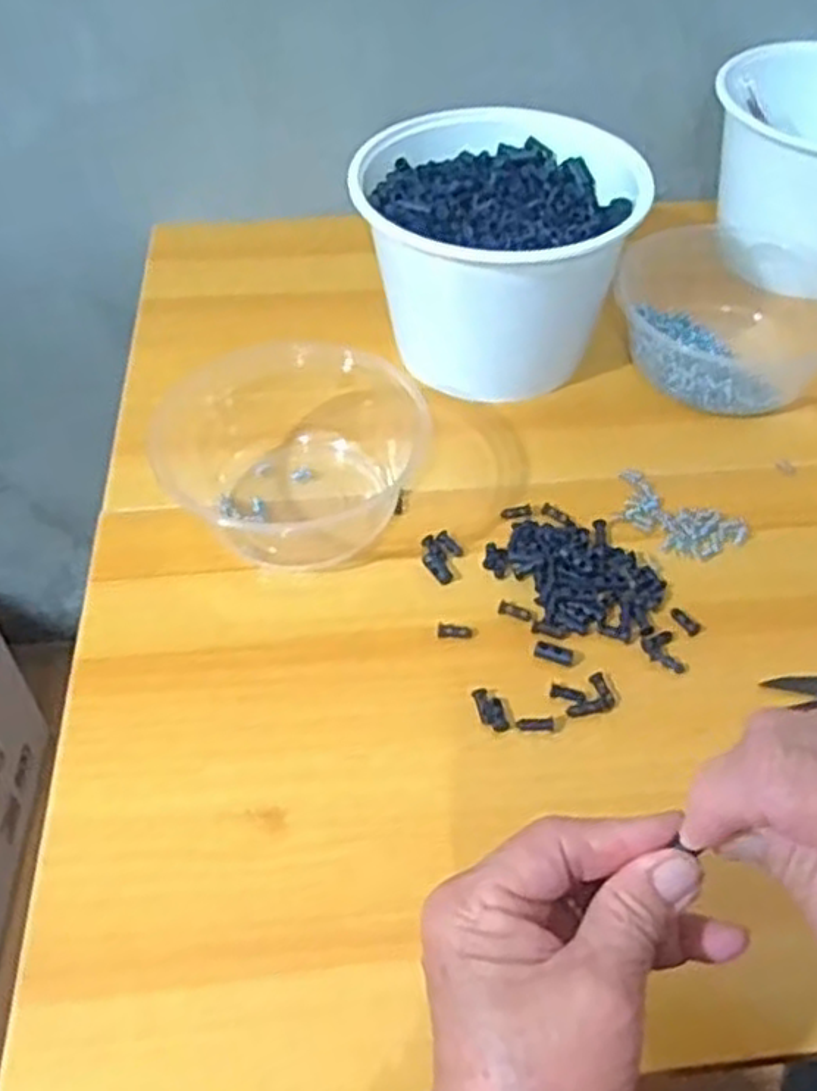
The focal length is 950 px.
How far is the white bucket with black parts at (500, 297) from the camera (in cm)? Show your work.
Endpoints: (347, 191), (655, 191)
True span ≈ 18.3 cm
Span in pixels = 655 - 347 = 308 px
Depth = focal length × true span / span in pixels = 950 × 18.3 / 308 = 56.4 cm
